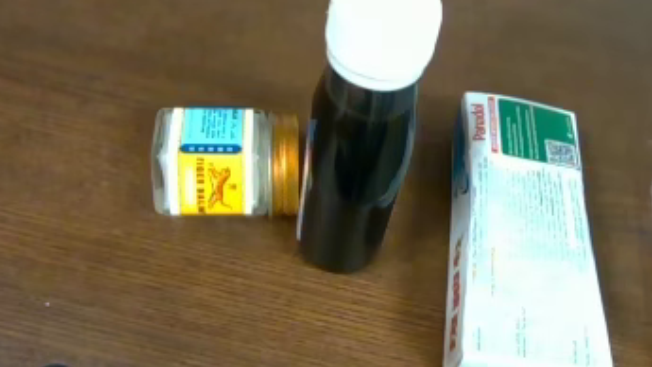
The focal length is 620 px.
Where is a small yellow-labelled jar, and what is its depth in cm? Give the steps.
Location: (223, 148)
Edges: (224, 108), (224, 214)
Apparent size = 214 - 108 = 106 px
Actual size: about 3.8 cm
Depth = focal length * actual size / apparent size = 620 * 3.8 / 106 = 22.2 cm
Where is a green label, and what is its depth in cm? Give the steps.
Location: (539, 139)
Edges: (502, 126), (578, 141)
Apparent size = sqrt((578 - 502)^2 + (141 - 126)^2) = 77 px
Actual size: about 3.3 cm
Depth = focal length * actual size / apparent size = 620 * 3.3 / 77 = 26.6 cm
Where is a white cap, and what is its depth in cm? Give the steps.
Location: (384, 14)
Edges: (329, 17), (434, 38)
Apparent size = sqrt((434 - 329)^2 + (38 - 17)^2) = 107 px
Actual size: about 2.8 cm
Depth = focal length * actual size / apparent size = 620 * 2.8 / 107 = 16.2 cm
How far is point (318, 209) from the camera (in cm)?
21.0
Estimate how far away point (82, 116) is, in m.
0.258
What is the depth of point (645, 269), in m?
0.262
